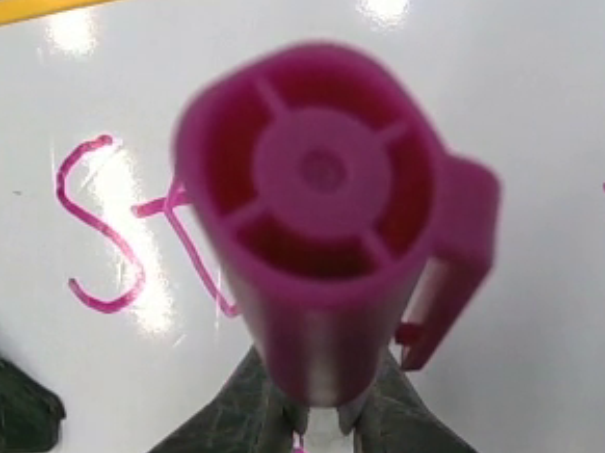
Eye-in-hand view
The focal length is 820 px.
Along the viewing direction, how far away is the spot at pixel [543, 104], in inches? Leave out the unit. 6.9
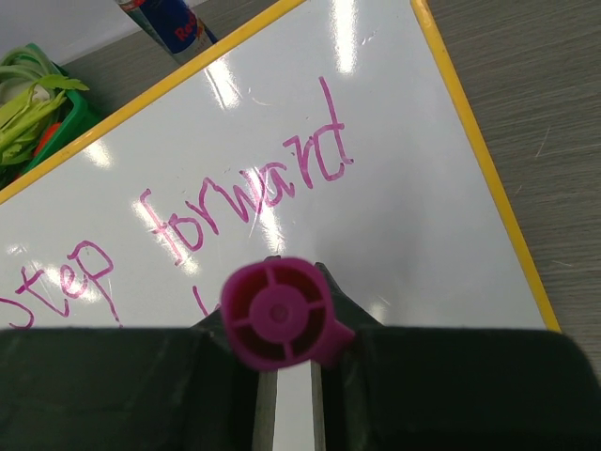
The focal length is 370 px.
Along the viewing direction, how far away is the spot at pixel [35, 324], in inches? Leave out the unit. 9.9
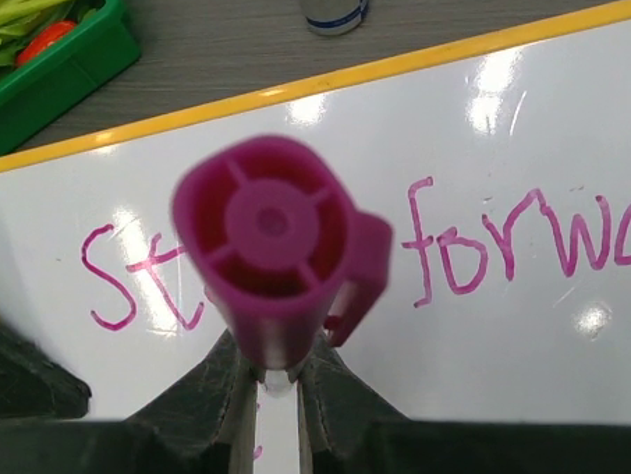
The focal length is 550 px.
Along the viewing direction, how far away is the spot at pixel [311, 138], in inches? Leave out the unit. 8.1
